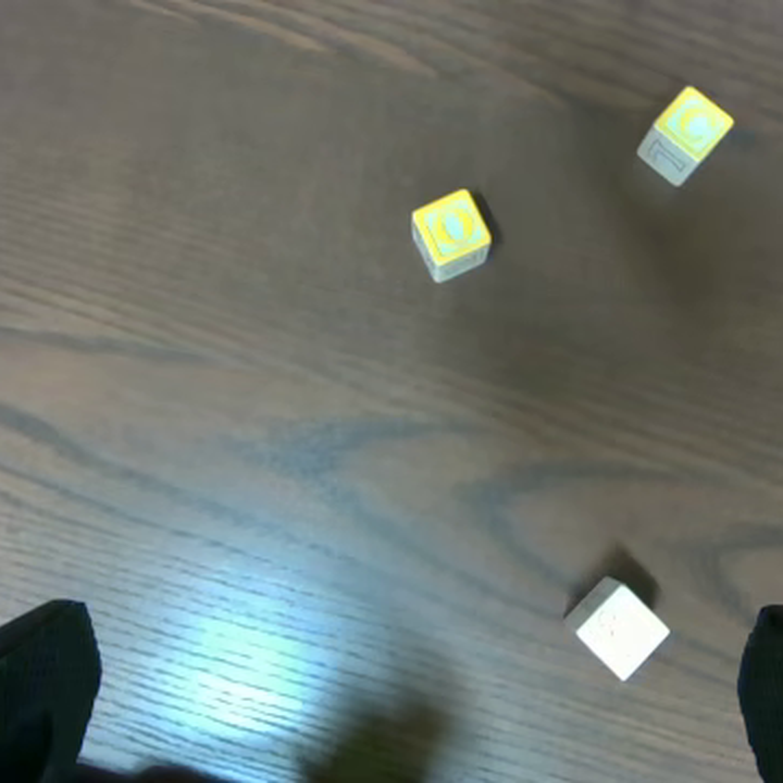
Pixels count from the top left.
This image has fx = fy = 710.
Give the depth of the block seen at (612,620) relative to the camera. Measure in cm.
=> Looks like 31.1 centimetres.
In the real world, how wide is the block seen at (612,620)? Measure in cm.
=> It measures about 3.4 centimetres.
